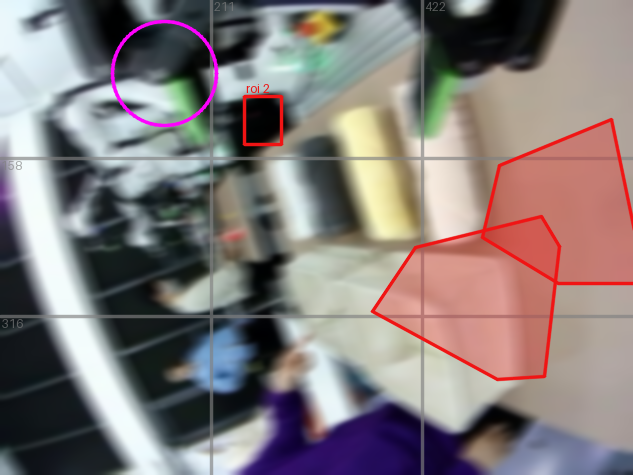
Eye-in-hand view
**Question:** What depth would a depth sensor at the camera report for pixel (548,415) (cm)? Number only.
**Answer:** 41.8

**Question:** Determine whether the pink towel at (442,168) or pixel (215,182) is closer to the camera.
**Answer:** pink towel at (442,168)

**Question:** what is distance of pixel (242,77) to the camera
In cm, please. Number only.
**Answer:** 95.9

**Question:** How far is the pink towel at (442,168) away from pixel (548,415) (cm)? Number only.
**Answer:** 41.1

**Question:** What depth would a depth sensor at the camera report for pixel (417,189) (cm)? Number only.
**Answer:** 55.6

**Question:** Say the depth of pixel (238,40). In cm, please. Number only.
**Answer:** 218.1

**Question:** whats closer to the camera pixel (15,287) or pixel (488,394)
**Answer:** pixel (488,394)

